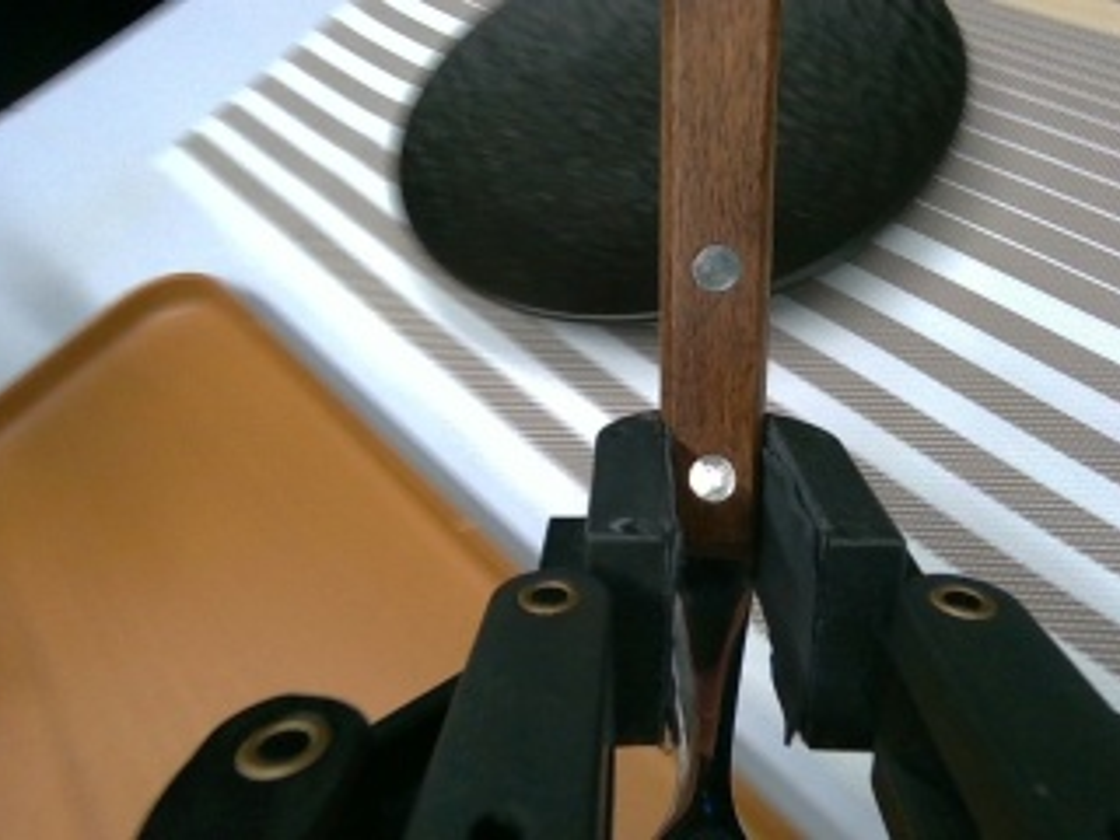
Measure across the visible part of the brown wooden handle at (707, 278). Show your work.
Actual size: about 1.2 cm
Edges: (663, 278), (768, 280)
Apparent size = sqrt((768 - 663)^2 + (280 - 278)^2) = 105 px
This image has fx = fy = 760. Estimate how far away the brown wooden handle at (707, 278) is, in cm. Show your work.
Depth = focal length * actual size / apparent size = 760 * 1.2 / 105 = 8.7 cm
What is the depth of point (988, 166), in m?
0.26
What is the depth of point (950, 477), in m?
0.21
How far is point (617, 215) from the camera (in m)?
0.27
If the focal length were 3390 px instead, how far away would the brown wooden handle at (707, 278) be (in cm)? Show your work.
Depth = focal length * actual size / apparent size = 3390 * 1.2 / 105 = 38.7 cm
